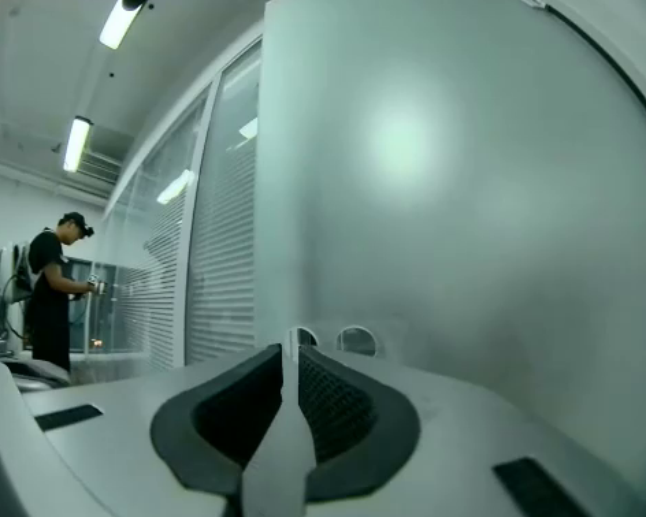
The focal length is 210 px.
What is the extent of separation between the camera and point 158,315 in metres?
0.660

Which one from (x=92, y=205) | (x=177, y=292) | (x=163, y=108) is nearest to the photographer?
(x=177, y=292)

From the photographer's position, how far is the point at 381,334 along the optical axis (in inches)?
10.09

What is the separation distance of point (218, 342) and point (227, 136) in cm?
67.7

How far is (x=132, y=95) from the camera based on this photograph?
1.438 m

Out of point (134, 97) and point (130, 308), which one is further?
point (134, 97)

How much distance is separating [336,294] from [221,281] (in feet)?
1.142

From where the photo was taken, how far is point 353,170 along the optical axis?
0.346 metres

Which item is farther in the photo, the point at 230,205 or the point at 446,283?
the point at 230,205

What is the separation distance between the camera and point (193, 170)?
680 millimetres

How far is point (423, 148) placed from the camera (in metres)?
0.270

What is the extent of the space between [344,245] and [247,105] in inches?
25.71

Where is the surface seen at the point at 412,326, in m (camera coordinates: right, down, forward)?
(0.109, 0.082, 0.244)

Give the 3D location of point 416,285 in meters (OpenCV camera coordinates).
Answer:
(0.114, 0.033, 0.249)

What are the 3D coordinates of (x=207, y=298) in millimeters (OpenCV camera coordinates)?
(-318, 119, 515)

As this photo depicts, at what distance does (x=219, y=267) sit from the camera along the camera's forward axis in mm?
506

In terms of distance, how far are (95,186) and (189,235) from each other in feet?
12.533

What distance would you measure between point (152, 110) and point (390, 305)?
3.442 metres

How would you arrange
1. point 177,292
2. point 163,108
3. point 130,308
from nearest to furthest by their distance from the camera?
point 177,292 < point 130,308 < point 163,108

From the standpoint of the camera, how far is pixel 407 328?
9.69 inches

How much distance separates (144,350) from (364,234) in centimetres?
106.4

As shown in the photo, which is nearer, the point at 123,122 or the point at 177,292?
the point at 177,292

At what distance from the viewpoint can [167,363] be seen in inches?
22.90
